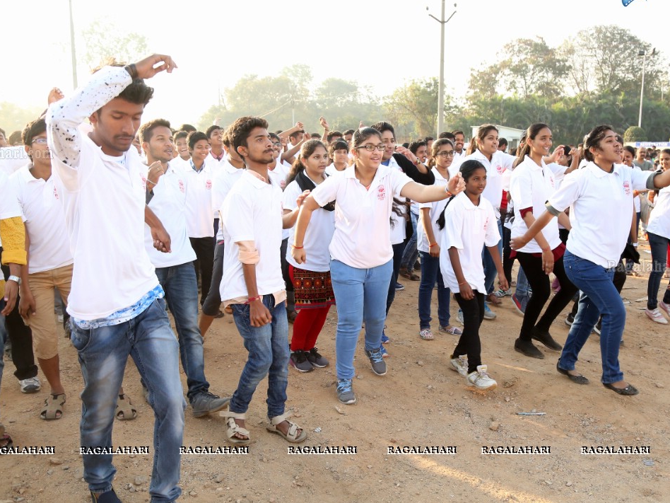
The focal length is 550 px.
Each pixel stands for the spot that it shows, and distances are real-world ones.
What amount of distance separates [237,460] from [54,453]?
110cm

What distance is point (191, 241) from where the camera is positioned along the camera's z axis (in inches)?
215

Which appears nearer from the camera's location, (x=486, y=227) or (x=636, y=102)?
(x=486, y=227)

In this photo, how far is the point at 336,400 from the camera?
4260 mm

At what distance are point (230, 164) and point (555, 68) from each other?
48.1 meters

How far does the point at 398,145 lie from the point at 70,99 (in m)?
5.88

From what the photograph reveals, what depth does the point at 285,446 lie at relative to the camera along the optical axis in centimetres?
360

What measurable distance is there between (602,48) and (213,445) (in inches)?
2096

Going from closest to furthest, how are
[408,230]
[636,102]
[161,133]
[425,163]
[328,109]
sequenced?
[161,133]
[408,230]
[425,163]
[636,102]
[328,109]

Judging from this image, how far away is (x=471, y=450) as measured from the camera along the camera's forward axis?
3.70 m

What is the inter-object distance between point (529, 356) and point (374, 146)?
2.71 metres

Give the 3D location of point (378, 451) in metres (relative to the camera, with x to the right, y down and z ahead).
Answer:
(0.29, 1.31, 3.64)

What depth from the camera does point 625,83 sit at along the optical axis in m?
46.6

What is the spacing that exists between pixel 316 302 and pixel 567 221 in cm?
280

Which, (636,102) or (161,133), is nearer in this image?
(161,133)

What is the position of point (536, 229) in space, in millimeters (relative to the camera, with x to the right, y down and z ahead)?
(1731, -188, 4659)

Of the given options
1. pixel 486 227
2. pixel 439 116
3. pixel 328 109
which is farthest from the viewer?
pixel 328 109

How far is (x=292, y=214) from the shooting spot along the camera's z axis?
14.5ft

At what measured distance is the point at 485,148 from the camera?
6368 millimetres

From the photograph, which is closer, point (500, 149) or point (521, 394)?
point (521, 394)

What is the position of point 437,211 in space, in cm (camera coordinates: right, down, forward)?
(105, -41, 565)

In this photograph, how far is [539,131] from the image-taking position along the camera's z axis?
5.42 metres

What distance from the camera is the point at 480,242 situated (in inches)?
182
